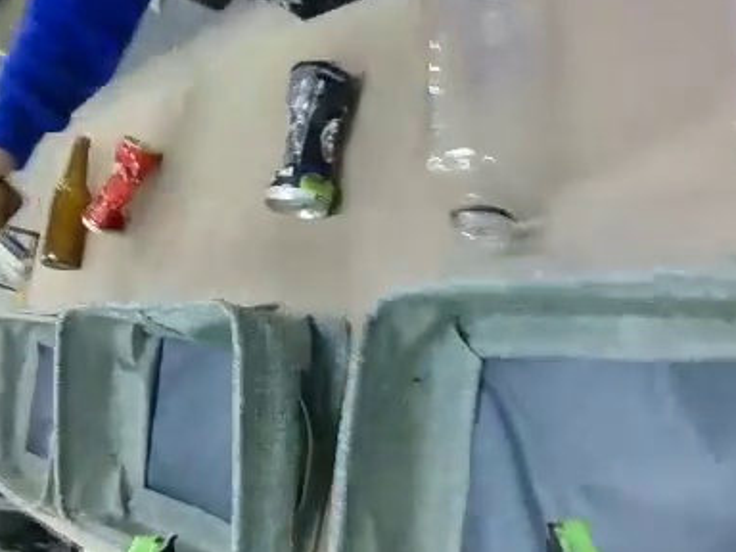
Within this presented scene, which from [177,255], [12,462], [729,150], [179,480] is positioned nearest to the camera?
[729,150]

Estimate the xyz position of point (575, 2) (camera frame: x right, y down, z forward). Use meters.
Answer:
(0.154, -0.205, 0.472)

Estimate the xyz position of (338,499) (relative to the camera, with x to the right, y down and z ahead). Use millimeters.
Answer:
(-17, 132, 393)

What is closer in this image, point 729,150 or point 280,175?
point 729,150

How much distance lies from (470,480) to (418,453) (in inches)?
1.57

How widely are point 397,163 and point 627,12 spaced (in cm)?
21.6

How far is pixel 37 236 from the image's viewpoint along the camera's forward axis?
3.044 meters

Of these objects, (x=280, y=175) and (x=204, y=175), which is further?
(x=204, y=175)

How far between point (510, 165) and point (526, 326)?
0.102 m

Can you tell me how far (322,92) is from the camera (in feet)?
1.864

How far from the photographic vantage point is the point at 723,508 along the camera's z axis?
0.324 m

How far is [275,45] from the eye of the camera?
71.4cm

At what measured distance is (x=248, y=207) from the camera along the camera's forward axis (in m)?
0.670

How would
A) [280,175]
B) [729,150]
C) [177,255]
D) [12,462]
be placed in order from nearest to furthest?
[729,150], [280,175], [177,255], [12,462]

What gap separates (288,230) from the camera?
2.035 feet

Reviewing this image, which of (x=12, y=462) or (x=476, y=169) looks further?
(x=12, y=462)

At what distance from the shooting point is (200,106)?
785mm

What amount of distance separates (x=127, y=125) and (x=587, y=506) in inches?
30.84

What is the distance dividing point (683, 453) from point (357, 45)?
456 millimetres

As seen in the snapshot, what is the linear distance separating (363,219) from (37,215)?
3296mm

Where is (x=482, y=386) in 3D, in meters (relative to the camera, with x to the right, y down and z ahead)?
(0.075, 0.071, 0.443)

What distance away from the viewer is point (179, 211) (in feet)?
2.481

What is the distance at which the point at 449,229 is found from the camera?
500 mm
